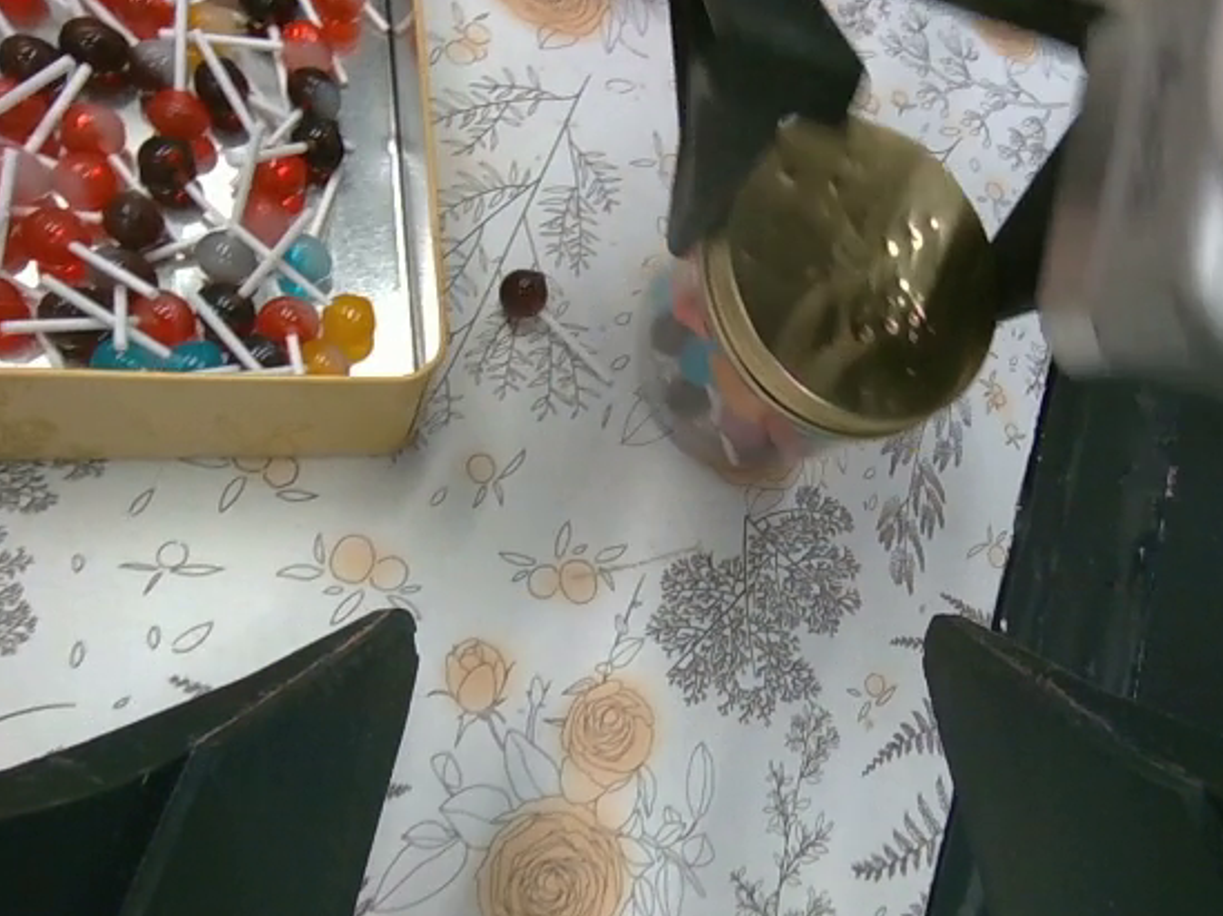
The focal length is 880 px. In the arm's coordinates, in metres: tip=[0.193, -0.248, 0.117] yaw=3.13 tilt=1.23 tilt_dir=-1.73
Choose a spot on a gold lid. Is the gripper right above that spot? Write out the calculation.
Gold lid: at (852, 261)
Going straight down, the gripper lands at: (529, 699)
Gap right in the picture ≈ 0.056 m
Gap up in the picture ≈ 0.104 m
Picture right, in the arm's axes = (cos(yaw), sin(yaw)) = (cos(3.13), sin(3.13)) = (-1.000, 0.012)
Picture up, in the arm's axes = (-sin(yaw), cos(yaw)) = (-0.012, -1.000)
Move = gap right × picture right + gap up × picture up = 0.056 × (-1.000, 0.012) + 0.104 × (-0.012, -1.000) = (-0.057, -0.103) m
Target = tip + move = (0.193, -0.248) + (-0.057, -0.103) = (0.136, -0.351) m
Distance to move = √((-0.057)² + (-0.103)²) = 0.118 m
Lined up (within 0.02 m)? 0.118 ≥ 0.02, so no
